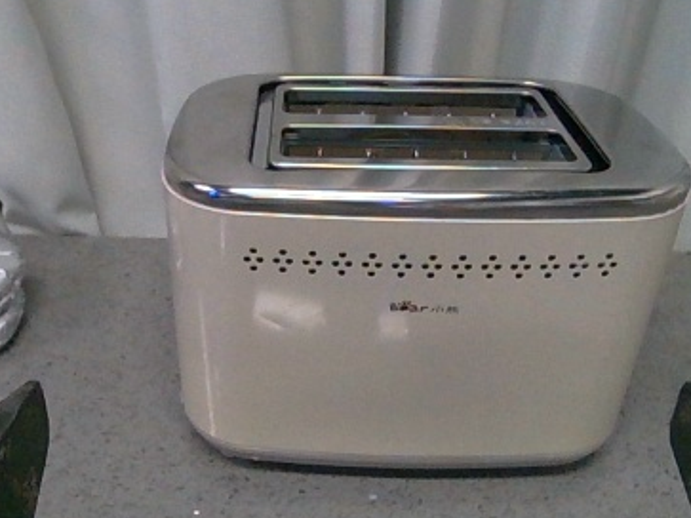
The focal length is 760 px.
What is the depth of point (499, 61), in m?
0.62
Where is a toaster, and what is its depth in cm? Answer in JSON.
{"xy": [419, 261], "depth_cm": 34.4}
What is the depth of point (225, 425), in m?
0.41
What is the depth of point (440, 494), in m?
0.41
